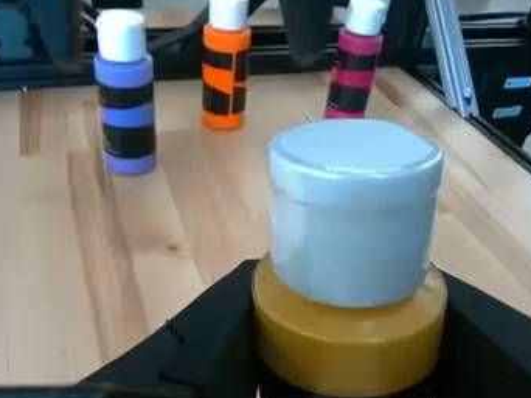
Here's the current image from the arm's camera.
Which side of the yellow bottle at (x=348, y=286) is the orange-bodied bottle at (x=224, y=33) not on, left or right? -> Right.
Scanning this photo from bottom to top, which do you reach first, the pink-bodied bottle at (x=359, y=42) or the yellow bottle at (x=348, y=286)? -> The yellow bottle.
A rangefinder aimed at the yellow bottle at (x=348, y=286) accidentally measured the orange-bodied bottle at (x=224, y=33) instead. Is the resulting reading for the yellow bottle at (x=348, y=286) too low or too high? -> Too high.
Suppose the photo is turned upside down. Does the yellow bottle at (x=348, y=286) end up nearer the bottom than the pink-bodied bottle at (x=359, y=42)? -> No.
If this photo were mirrored by mistake, on which side of the purple bottle at (x=124, y=66) would the orange-bodied bottle at (x=224, y=33) appear, right or left? -> Left.
Pulled directly away from the camera, would the yellow bottle at (x=348, y=286) lead the way ahead of the orange-bodied bottle at (x=224, y=33)? -> No.
